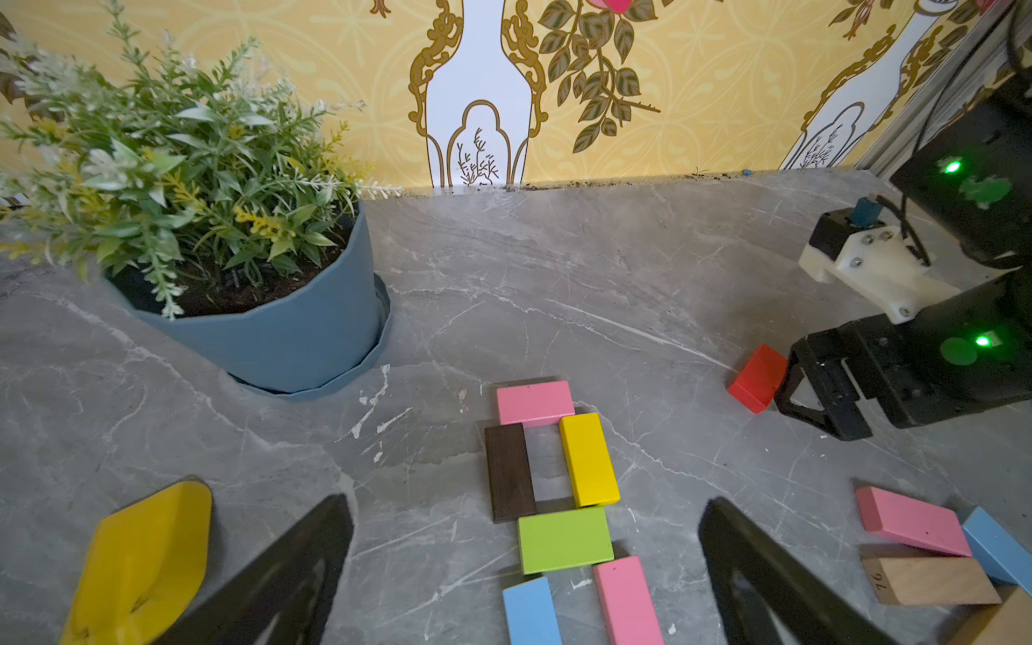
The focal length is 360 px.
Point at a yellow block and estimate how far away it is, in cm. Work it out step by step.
Position in the image: (588, 458)
Endpoints: (567, 465), (609, 455)
Size in pixels = √((609 − 567)² + (465 − 455)²) = 43 px
Physical size ≈ 3.2 cm
Distance from the camera = focal length × physical size / size in pixels = 360 × 3.2 / 43 = 26.8 cm
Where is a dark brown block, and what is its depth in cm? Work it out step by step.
Position in the image: (509, 472)
Endpoints: (488, 475), (530, 469)
Size in pixels = √((530 − 488)² + (475 − 469)²) = 42 px
Physical size ≈ 3.0 cm
Distance from the camera = focal length × physical size / size in pixels = 360 × 3.0 / 42 = 25.7 cm
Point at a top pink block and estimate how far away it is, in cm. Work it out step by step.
Position in the image: (535, 402)
Endpoints: (498, 409), (572, 400)
Size in pixels = √((572 − 498)² + (409 − 400)²) = 75 px
Physical size ≈ 6.0 cm
Distance from the camera = focal length × physical size / size in pixels = 360 × 6.0 / 75 = 28.8 cm
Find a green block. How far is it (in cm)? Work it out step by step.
Position in the image: (564, 539)
Endpoints: (520, 546), (609, 533)
Size in pixels = √((609 − 520)² + (546 − 533)²) = 90 px
Physical size ≈ 6.0 cm
Distance from the camera = focal length × physical size / size in pixels = 360 × 6.0 / 90 = 24.0 cm
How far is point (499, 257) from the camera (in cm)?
39.7
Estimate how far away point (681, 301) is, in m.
0.382
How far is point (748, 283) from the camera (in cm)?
40.6
